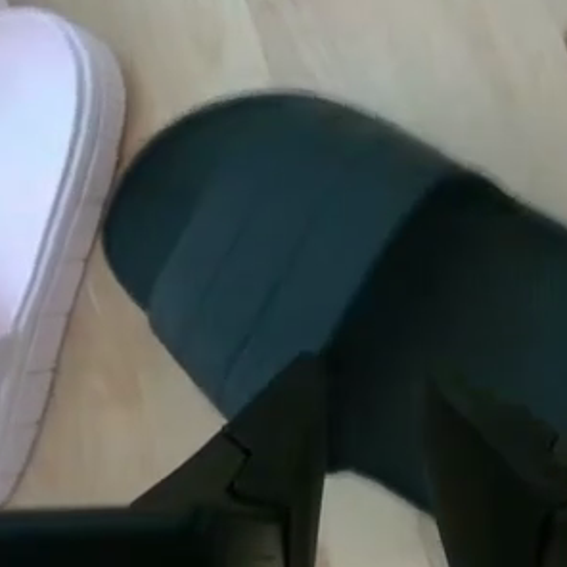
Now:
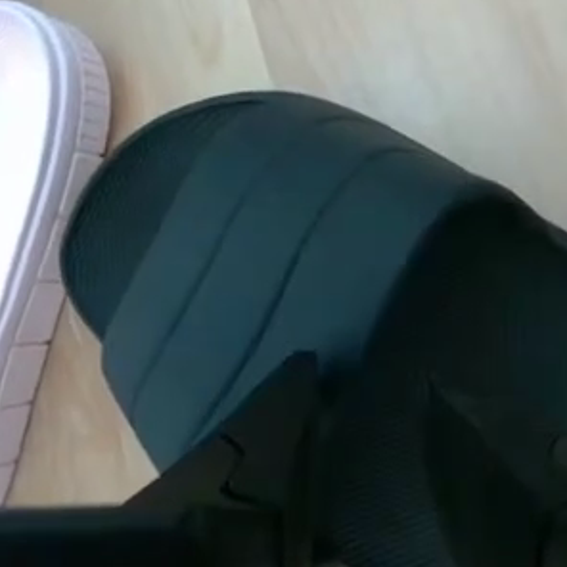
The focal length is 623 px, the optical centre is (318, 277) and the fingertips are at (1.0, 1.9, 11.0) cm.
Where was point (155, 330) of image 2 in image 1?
[191, 302]
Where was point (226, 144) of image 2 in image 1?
[250, 141]
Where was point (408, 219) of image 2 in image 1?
[395, 199]
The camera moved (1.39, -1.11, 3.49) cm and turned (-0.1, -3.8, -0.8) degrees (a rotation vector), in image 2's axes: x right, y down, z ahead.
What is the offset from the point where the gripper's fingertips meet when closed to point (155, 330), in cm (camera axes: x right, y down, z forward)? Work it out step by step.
Match in image 1: (191, 302)
Lens distortion: small
With the camera's turn undone = (191, 302) rotated by (0.1, 3.8, 0.8) degrees = (233, 299)
Parallax in x = 233 - 155 = 78 px
Pixels from centre = 233 - 318 = -85 px
Depth = (focal length * move right - pixels from centre * move ahead) / parallax = (623 * 1.39 - (-85) * 3.49) / 78 = (865.97 - (-296.65)) / 78 = 1162.62 / 78 = 14.9 cm
Right of the camera = (x - centre x) * depth / focal length = (155 - 318) * 14.9 / 623 = -3.9 cm
Down from the camera = (y - centre y) * depth / focal length = (330 - 277) * 14.9 / 623 = 1.3 cm
From the fingertips = (right, down, depth) - fingertips = (-3.9, 1.3, 14.9) - (1.0, 1.9, 11.0) = (-4.9, -0.6, 3.9) cm
Between the fingers? no
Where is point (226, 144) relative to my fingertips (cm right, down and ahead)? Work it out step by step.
Match in image 1: (250, 141)
Lens distortion: small
With the camera's turn undone = (250, 141) rotated by (0.1, 3.8, 0.8) degrees = (293, 140)
Parallax in x = 293 - 226 = 67 px
Pixels from centre = 293 - 318 = -25 px
Depth = (focal length * move right - pixels from centre * move ahead) / parallax = (623 * 1.39 - (-25) * 3.49) / 67 = (865.97 - (-87.25)) / 67 = 953.22 / 67 = 14.2 cm
Right of the camera = (x - centre x) * depth / focal length = (226 - 318) * 14.2 / 623 = -2.1 cm
Down from the camera = (y - centre y) * depth / focal length = (144 - 277) * 14.2 / 623 = -3.0 cm
From the fingertips = (right, down, depth) - fingertips = (-2.1, -3.0, 14.2) - (1.0, 1.9, 11.0) = (-3.1, -4.9, 3.2) cm
Between the fingers? no
